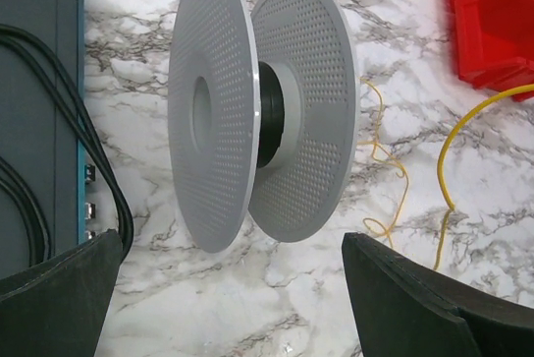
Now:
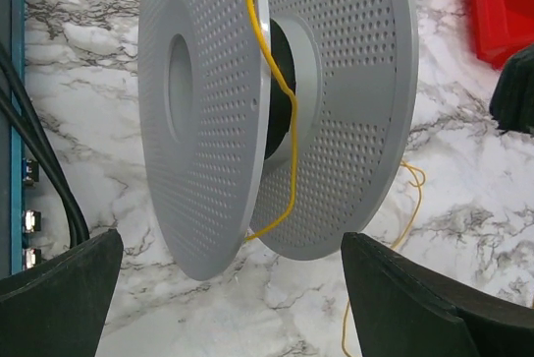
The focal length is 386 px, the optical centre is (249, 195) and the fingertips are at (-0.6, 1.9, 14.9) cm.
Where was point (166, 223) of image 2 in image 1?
[188, 214]
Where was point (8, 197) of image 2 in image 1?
[75, 192]
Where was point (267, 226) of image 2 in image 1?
[266, 217]
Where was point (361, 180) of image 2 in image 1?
[328, 182]
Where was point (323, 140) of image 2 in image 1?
[304, 153]
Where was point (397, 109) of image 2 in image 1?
[348, 135]
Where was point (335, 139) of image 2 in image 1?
[312, 152]
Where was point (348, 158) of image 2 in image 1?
[320, 166]
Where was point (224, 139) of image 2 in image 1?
[232, 152]
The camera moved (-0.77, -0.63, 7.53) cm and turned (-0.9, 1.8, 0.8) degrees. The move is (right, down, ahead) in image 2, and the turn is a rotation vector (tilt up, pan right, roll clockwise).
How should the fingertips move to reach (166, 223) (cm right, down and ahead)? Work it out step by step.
Same point in image 1: (188, 214)
Lens distortion: small
Without the rotation = (188, 214) rotated by (0.9, -1.8, -0.8) degrees = (176, 209)
Disparity in y = 209 − 223 = -14 px
Pixels from centre = 209 − 195 = 14 px
Depth = (focal length × move down − pixels from centre × move ahead) / disparity = (386 × (-0.63) − 14 × 7.53) / (-14) = (-243.18 − 105.42) / (-14) = -348.6 / (-14) = 24.9 cm
Right of the camera = (x − centre x) × depth / focal length = (166 − 249) × 24.9 / 386 = -5.4 cm
Down from the camera = (y − centre y) × depth / focal length = (223 − 195) × 24.9 / 386 = 1.8 cm
From the fingertips = (right, down, depth) − fingertips = (-5.4, 1.8, 24.9) − (-0.6, 1.9, 14.9) = (-4.8, -0.1, 10.0) cm
Would closing now pinch that exact spot? no
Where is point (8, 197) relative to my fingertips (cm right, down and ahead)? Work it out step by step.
Same point in image 1: (75, 192)
Lens distortion: small
Without the rotation = (75, 192) rotated by (0.9, -1.8, -0.8) degrees = (60, 188)
Disparity in x = 60 − 8 = 52 px
Pixels from centre = 60 − 249 = -189 px
Depth = (focal length × move right − pixels from centre × move ahead) / disparity = (386 × (-0.77) − (-189) × 7.53) / 52 = (-297.22 − (-1423.17)) / 52 = 1125.95 / 52 = 21.7 cm
Right of the camera ≈ -13.7 cm
Down from the camera ≈ 0.1 cm
From the fingertips = (right, down, depth) − fingertips = (-13.7, 0.1, 21.7) − (-0.6, 1.9, 14.9) = (-13.1, -1.8, 6.8) cm
Would closing now pinch that exact spot? no
